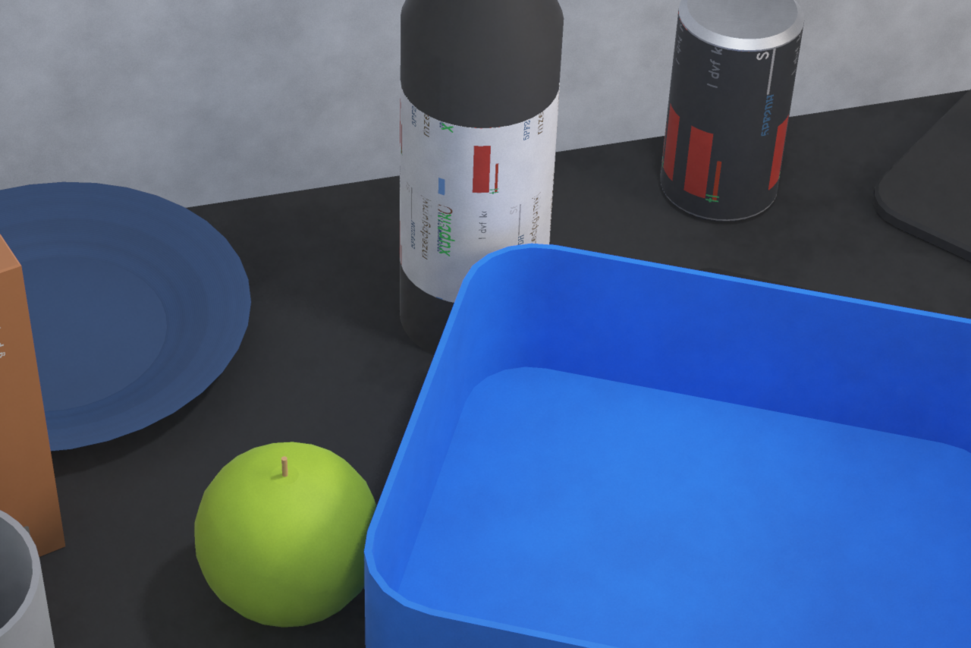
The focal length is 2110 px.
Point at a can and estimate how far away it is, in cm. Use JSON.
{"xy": [730, 105], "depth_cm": 111.1}
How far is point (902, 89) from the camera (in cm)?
155.8
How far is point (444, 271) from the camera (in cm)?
104.2
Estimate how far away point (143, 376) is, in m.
1.058
